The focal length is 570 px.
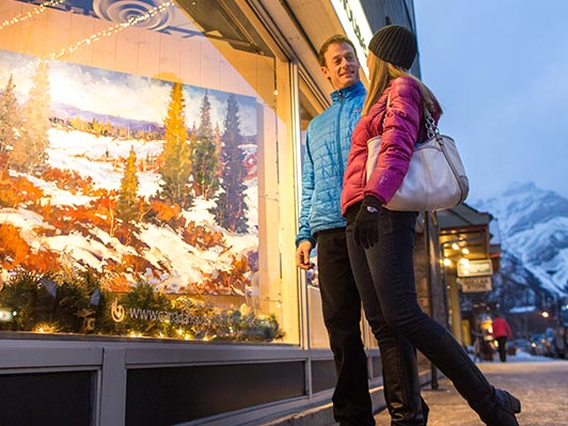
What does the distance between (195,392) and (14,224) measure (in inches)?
60.3

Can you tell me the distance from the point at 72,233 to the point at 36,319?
4.65ft

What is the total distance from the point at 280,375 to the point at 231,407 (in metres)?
0.70

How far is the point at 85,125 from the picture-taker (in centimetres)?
394

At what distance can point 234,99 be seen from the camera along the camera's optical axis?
4.29 m

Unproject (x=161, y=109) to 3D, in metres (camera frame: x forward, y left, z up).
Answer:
(4.09, 0.88, 0.75)

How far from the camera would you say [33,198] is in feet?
11.4

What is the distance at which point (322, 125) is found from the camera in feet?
9.71

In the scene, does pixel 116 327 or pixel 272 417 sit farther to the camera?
pixel 272 417

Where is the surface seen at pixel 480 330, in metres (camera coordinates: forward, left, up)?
(31.77, -11.10, -6.61)

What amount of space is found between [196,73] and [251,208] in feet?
3.51

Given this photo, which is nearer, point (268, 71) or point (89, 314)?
point (89, 314)

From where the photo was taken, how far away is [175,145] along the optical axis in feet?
13.1

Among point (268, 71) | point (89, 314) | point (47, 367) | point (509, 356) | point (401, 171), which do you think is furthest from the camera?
point (509, 356)

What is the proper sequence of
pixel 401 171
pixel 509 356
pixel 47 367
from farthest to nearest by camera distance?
1. pixel 509 356
2. pixel 401 171
3. pixel 47 367

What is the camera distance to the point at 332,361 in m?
4.55

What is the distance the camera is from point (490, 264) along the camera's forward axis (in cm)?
1825

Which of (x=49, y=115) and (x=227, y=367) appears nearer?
(x=227, y=367)

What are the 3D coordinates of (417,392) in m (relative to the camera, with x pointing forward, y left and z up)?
(2.28, -0.54, -0.72)

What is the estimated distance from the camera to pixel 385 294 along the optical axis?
7.08ft

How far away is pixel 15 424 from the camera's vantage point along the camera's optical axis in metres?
1.65

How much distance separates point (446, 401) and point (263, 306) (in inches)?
91.7

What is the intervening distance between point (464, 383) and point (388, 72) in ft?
4.33
